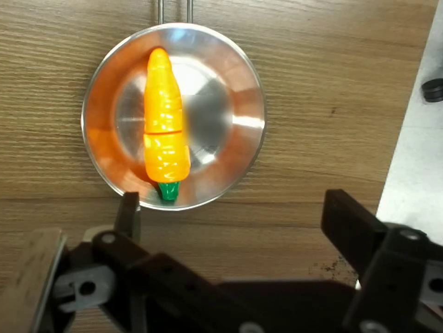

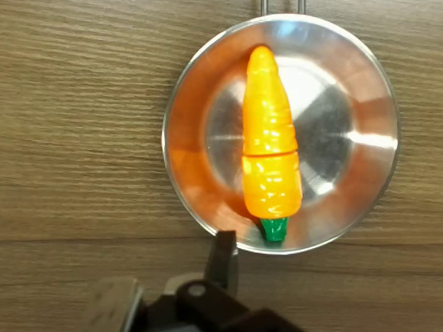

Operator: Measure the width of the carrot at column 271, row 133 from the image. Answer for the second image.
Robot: about 3.1cm
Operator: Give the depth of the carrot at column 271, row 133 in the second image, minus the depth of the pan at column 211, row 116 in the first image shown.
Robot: -3.8cm
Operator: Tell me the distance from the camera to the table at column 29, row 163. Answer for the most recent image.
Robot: about 26.1cm
